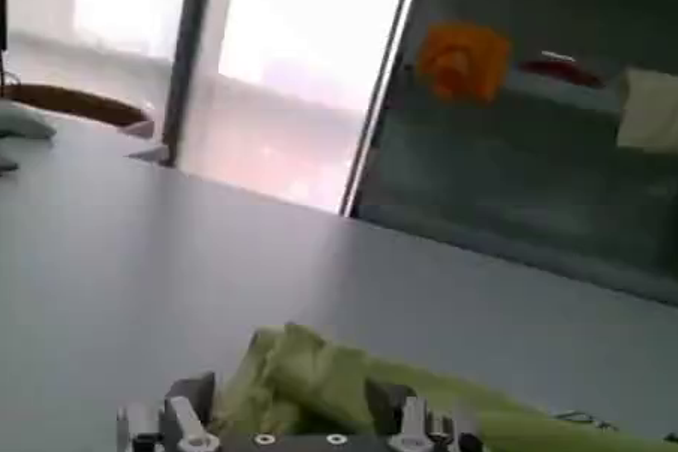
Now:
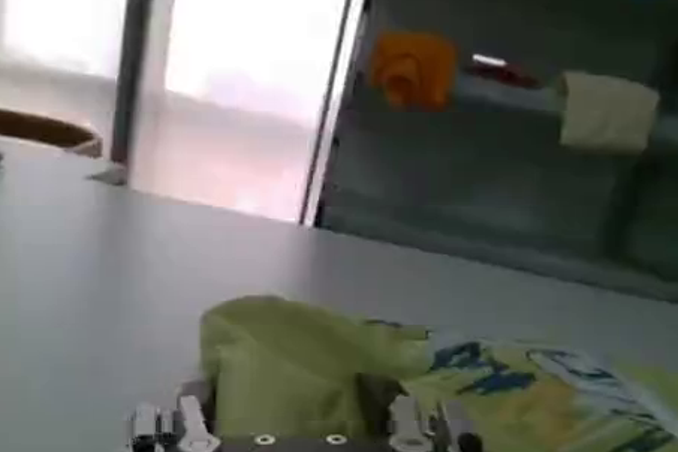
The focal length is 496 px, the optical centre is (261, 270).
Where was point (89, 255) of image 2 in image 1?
[117, 225]
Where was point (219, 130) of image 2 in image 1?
[268, 117]
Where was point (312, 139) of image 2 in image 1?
[359, 129]
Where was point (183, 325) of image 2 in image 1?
[189, 292]
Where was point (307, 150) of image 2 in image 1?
[354, 139]
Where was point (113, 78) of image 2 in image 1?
[169, 62]
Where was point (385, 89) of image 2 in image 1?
[434, 81]
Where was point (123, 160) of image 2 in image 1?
[173, 142]
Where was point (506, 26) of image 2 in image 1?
[572, 19]
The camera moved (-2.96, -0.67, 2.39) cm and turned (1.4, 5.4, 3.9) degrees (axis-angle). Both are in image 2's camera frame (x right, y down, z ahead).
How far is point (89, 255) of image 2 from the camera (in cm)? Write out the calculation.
Match in image 1: (117, 225)
Lens distortion: small
With the camera's turn undone = (117, 225) rotated by (-1.4, -5.4, -3.9) degrees = (63, 248)
Parallax in x = 63 - 89 = -26 px
Pixels from centre = 63 - 261 = -198 px
Depth = (focal length * move right - pixels from centre * move ahead) / parallax = (496 * (-2.96) - (-198) * 2.39) / (-26) = (-1468.16 - (-473.22)) / (-26) = -994.94 / (-26) = 38.3 cm
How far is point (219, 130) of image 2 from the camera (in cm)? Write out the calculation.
Match in image 1: (268, 117)
Lens distortion: small
With the camera's turn undone = (268, 117) rotated by (-1.4, -5.4, -3.9) degrees = (211, 131)
Parallax in x = 211 - 219 = -8 px, too small to triangulate
Estimated depth ~ 173.2 cm
